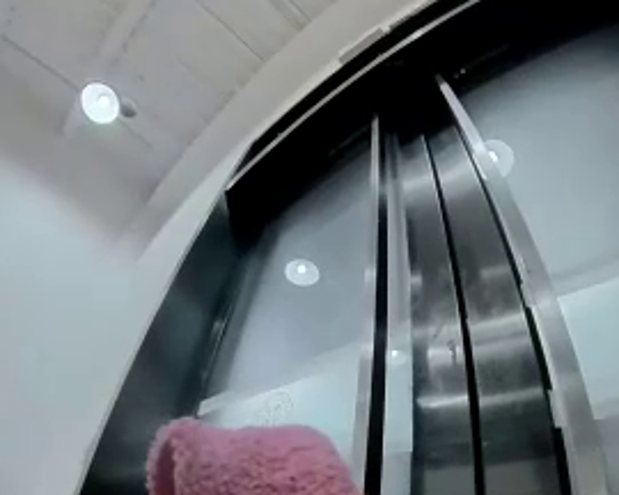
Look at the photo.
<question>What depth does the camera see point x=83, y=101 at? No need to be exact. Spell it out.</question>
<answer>Three hundred eighty-five centimetres</answer>
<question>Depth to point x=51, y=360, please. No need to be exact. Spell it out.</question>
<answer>Two hundred ninety-five centimetres</answer>
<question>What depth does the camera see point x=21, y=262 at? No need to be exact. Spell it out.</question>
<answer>Three hundred thirty-three centimetres</answer>
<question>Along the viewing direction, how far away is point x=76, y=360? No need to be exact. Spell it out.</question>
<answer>Three hundred ten centimetres</answer>
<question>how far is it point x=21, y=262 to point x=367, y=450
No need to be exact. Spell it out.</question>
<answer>Four hundred forty-two centimetres</answer>
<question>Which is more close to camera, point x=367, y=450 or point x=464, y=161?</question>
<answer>Point x=367, y=450</answer>
